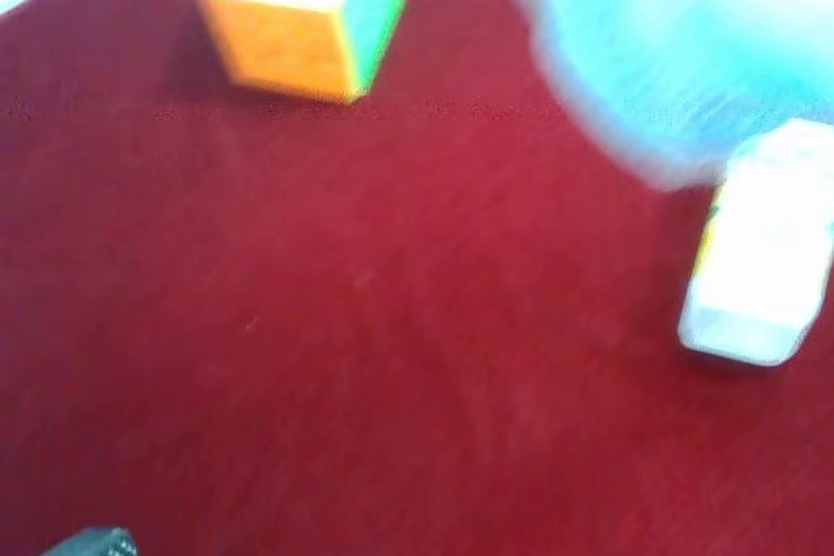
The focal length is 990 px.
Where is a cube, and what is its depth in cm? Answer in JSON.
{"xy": [300, 23], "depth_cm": 40.7}
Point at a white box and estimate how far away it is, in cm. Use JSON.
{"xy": [763, 250], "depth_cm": 35.4}
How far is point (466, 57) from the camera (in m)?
0.448
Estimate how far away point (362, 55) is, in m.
0.433
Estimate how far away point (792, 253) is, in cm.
35.3
